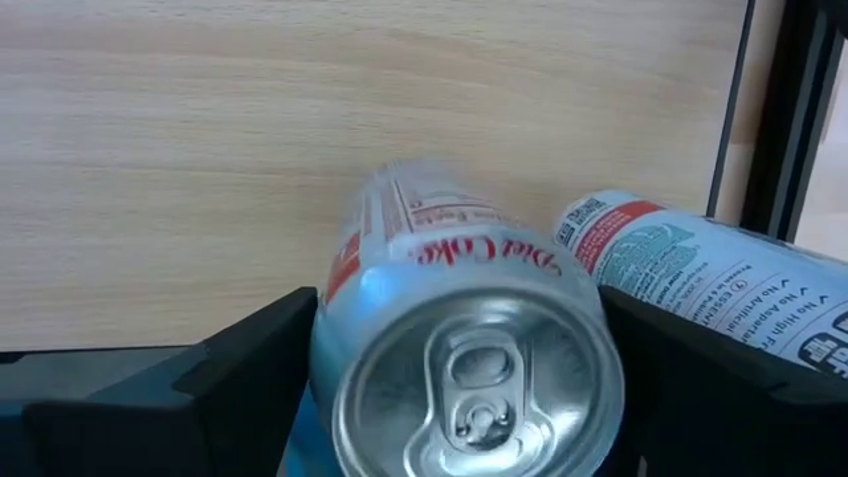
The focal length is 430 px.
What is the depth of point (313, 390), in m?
0.084
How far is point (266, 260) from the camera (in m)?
0.198
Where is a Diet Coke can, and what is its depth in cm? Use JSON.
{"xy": [464, 358], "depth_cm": 7.6}
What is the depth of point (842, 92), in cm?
25.8
